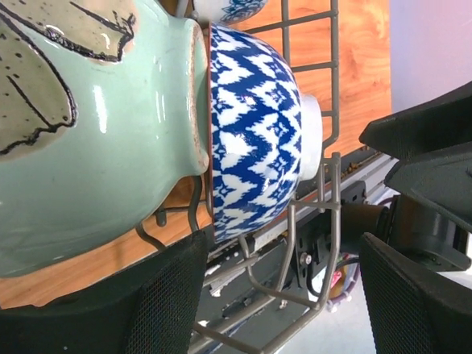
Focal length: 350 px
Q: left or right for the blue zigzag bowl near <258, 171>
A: left
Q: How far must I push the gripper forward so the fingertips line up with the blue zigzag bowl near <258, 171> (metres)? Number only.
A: 0.023
